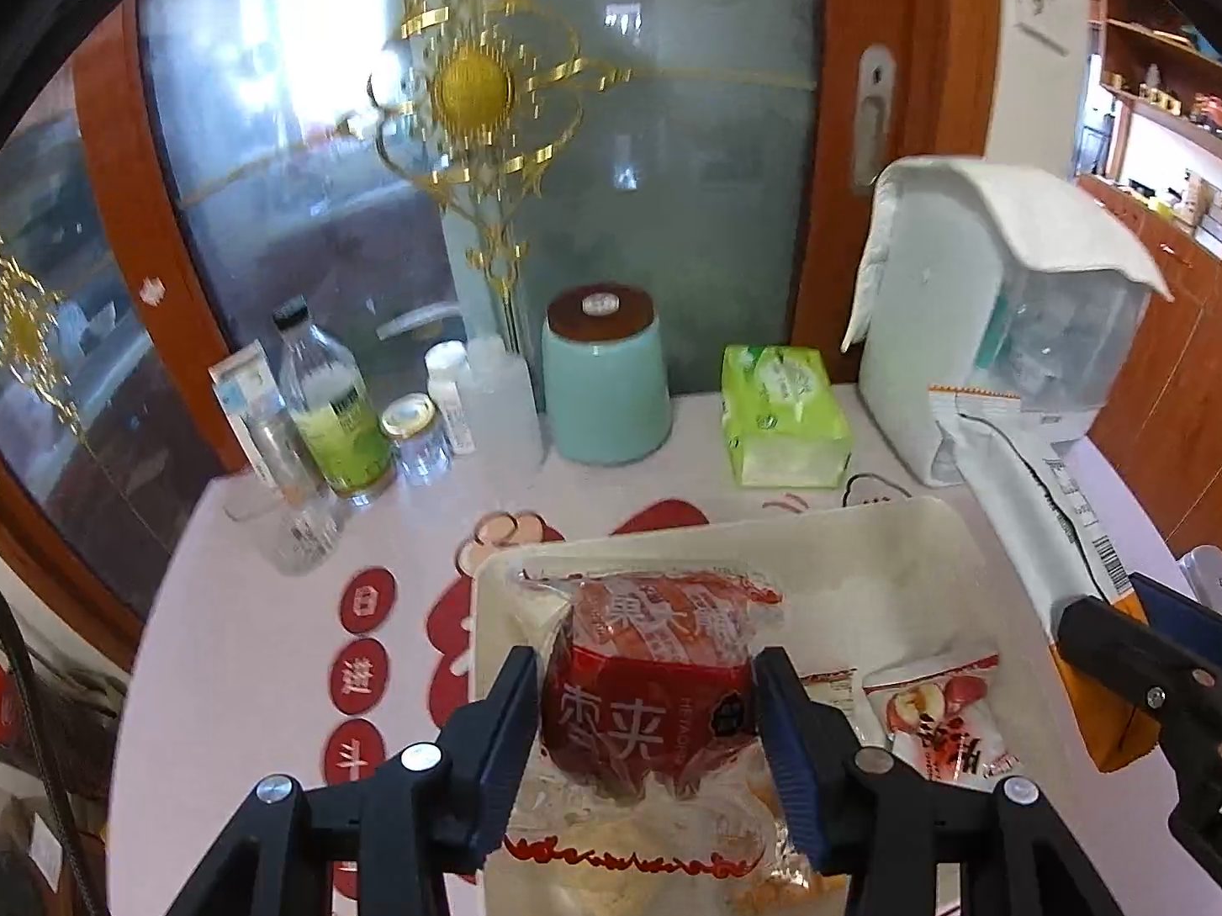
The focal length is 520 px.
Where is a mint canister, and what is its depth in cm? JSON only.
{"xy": [606, 389], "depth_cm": 39.6}
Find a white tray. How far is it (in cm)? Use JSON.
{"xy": [938, 548], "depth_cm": 31.9}
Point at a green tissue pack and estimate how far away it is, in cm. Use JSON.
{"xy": [783, 418], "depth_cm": 39.6}
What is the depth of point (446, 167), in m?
0.327
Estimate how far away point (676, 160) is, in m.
0.366
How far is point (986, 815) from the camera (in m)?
0.061
